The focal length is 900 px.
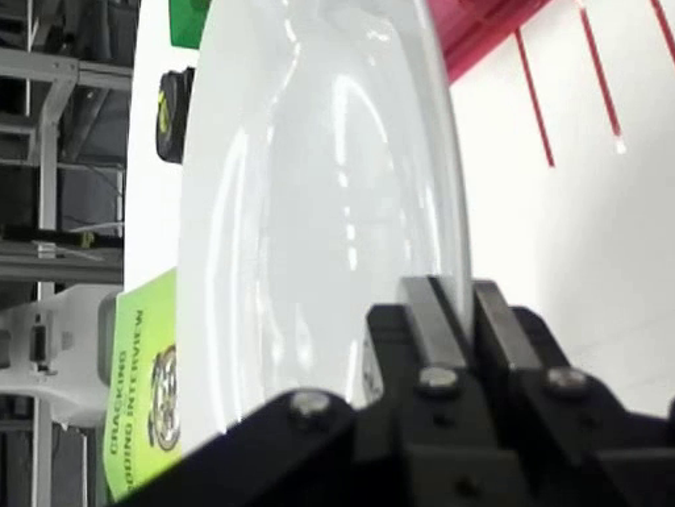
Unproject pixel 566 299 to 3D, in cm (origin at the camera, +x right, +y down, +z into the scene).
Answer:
(8.0, 1.6, 32.5)

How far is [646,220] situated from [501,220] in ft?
0.25

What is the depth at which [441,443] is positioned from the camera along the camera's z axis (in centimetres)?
11.0

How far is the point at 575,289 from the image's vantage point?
321 millimetres

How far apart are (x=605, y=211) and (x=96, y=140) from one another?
3731 mm

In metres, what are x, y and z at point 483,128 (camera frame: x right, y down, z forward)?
(0.060, -0.052, 0.379)

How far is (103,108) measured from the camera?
3601 millimetres

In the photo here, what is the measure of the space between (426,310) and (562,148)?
19.7 cm

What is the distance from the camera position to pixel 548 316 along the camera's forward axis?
333 mm

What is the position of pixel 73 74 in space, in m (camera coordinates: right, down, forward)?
(-0.987, -0.668, 3.278)

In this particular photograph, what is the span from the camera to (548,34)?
1.133 feet

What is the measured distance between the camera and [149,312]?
2.149ft

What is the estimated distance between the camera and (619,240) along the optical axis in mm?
305

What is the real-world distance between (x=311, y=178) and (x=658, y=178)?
0.12m

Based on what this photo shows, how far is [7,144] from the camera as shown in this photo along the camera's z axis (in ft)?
13.30

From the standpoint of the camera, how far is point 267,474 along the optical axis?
0.11 meters

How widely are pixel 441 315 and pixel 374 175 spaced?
75mm
